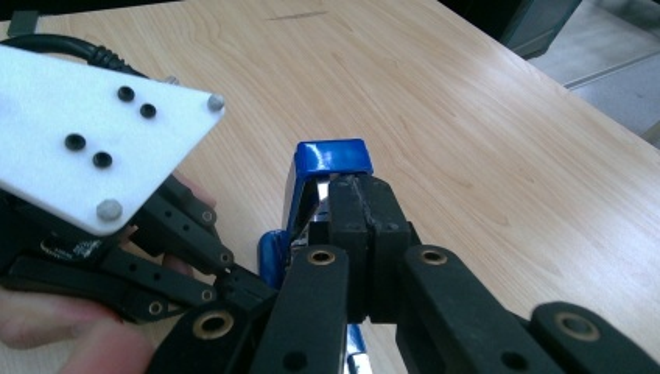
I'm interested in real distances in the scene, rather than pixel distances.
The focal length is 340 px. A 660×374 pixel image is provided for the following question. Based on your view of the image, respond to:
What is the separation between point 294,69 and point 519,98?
25.6 cm

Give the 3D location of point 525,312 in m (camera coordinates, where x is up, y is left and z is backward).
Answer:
(-0.083, -0.132, -0.224)

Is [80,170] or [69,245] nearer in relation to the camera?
[80,170]

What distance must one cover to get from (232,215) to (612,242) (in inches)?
11.84

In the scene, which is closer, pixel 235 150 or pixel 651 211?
pixel 235 150

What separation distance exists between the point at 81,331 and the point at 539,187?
0.333 metres

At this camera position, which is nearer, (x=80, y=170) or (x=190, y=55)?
(x=80, y=170)

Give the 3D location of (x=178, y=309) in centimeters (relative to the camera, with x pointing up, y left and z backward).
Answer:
(-5.1, 6.3, -14.1)

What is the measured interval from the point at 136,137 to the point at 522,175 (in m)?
0.314

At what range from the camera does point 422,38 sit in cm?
44.1

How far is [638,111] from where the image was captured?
1.616m

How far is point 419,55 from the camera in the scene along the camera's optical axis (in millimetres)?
412

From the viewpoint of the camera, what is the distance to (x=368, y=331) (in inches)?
8.04

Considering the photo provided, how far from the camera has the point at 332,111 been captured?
32.5cm

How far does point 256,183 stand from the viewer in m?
0.259

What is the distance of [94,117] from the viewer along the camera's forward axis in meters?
0.085

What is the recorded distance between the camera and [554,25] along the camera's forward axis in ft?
5.270
